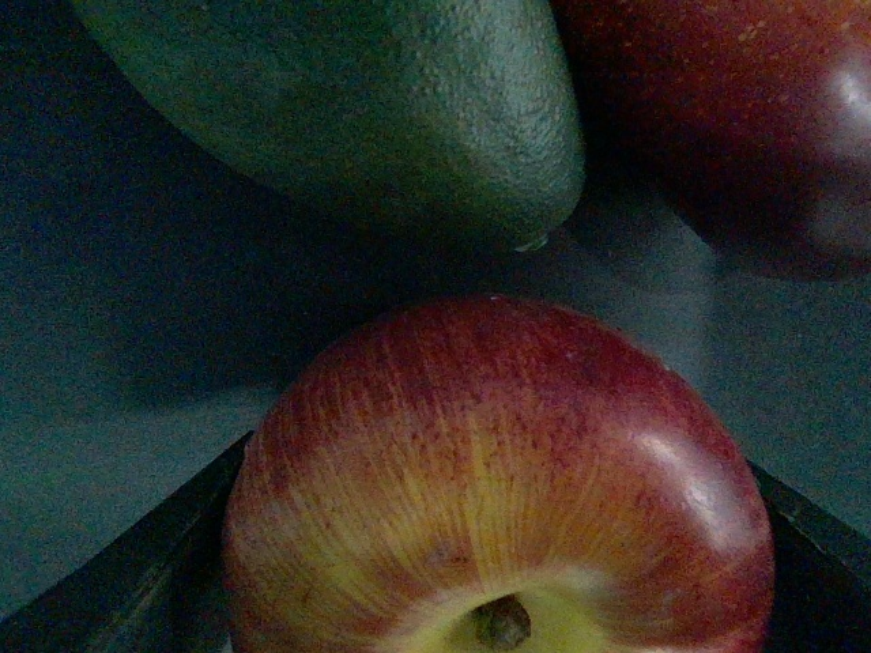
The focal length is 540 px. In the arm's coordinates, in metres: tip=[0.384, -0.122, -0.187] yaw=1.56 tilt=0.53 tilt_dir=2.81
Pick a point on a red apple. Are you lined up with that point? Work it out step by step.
Red apple: pixel (490, 464)
Where the gripper would land: (478, 454)
Gap right in the picture ≈ -0.008 m (measured in the arm's xy plane; from this camera angle, the point appears right of the landing spot)
Gap up in the picture ≈ 0.009 m
Picture right, in the arm's axes = (cos(yaw), sin(yaw)) = (cos(1.56), sin(1.56)) = (0.011, 1.000)
Picture up, in the arm's axes = (-sin(yaw), cos(yaw)) = (-1.000, 0.011)
Move = gap right × picture right + gap up × picture up = -0.008 × (0.011, 1.000) + 0.009 × (-1.000, 0.011) = (-0.009, -0.008) m
Goal = tip + move = (0.384, -0.122) + (-0.009, -0.008) = (0.375, -0.130) m
Distance to move = √((-0.009)² + (-0.008)²) = 0.012 m
Lined up (within 0.02 m)? 0.012 < 0.02, so yes
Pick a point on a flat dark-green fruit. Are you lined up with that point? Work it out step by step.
Flat dark-green fruit: pixel (369, 110)
Where the gripper would land: (478, 454)
Gap right in the picture ≈ -0.023 m
Gap up in the picture ≈ 0.050 m
Picture right, in the arm's axes = (cos(yaw), sin(yaw)) = (cos(1.56), sin(1.56)) = (0.011, 1.000)
Picture up, in the arm's axes = (-sin(yaw), cos(yaw)) = (-1.000, 0.011)
Move = gap right × picture right + gap up × picture up = -0.023 × (0.011, 1.000) + 0.050 × (-1.000, 0.011) = (-0.050, -0.022) m
Goal = tip + move = (0.384, -0.122) + (-0.050, -0.022) = (0.334, -0.144) m
Distance to move = √((-0.050)² + (-0.022)²) = 0.055 m
Lined up (within 0.02 m)? 0.055 ≥ 0.02, so no
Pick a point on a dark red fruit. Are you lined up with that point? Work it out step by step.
Dark red fruit: pixel (735, 123)
Where the gripper would land: (478, 454)
Gap right in the picture ≈ 0.029 m
Gap up in the picture ≈ 0.053 m
Picture right, in the arm's axes = (cos(yaw), sin(yaw)) = (cos(1.56), sin(1.56)) = (0.011, 1.000)
Picture up, in the arm's axes = (-sin(yaw), cos(yaw)) = (-1.000, 0.011)
Move = gap right × picture right + gap up × picture up = 0.029 × (0.011, 1.000) + 0.053 × (-1.000, 0.011) = (-0.053, 0.030) m
Goal = tip + move = (0.384, -0.122) + (-0.053, 0.030) = (0.331, -0.092) m
Distance to move = √((-0.053)² + 0.030²) = 0.061 m
Lined up (within 0.02 m)? 0.061 ≥ 0.02, so no
